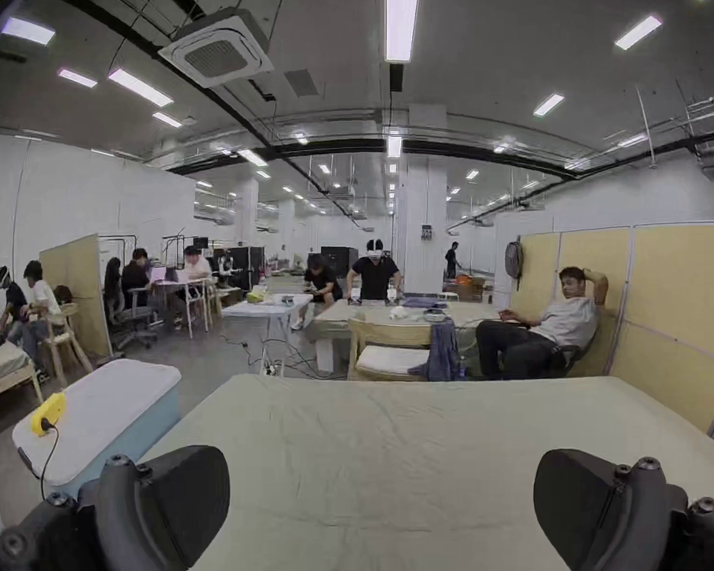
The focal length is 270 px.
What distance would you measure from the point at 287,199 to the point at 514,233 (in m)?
6.705

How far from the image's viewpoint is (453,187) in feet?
25.650

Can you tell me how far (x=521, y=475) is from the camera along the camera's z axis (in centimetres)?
49.6

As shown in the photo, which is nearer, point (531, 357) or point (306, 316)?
point (531, 357)

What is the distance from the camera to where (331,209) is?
7.972 metres

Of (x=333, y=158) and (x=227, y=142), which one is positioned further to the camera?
(x=333, y=158)

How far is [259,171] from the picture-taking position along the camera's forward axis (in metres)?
7.447

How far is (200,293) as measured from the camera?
3.630m

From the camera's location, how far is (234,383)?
3.424ft

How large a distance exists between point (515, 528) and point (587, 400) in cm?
78.2

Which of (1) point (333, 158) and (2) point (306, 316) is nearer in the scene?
(2) point (306, 316)

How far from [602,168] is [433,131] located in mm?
4331

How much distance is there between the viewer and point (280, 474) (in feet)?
1.847

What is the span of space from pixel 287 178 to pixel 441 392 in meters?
8.209

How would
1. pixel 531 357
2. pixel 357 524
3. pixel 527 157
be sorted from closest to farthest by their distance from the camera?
pixel 357 524 < pixel 531 357 < pixel 527 157

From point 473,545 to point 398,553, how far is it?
0.153 metres

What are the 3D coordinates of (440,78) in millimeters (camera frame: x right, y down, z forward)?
(1760, -4872, 4953)

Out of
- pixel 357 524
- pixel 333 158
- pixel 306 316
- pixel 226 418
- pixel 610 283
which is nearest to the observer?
pixel 357 524

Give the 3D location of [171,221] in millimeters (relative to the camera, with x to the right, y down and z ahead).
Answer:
(-4100, -1494, 5089)

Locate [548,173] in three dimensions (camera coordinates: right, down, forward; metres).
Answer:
(4.868, -3.102, 5.572)

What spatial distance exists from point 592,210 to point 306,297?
26.329 feet

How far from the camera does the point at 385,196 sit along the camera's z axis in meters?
7.722

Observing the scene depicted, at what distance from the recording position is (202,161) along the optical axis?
632.7 centimetres
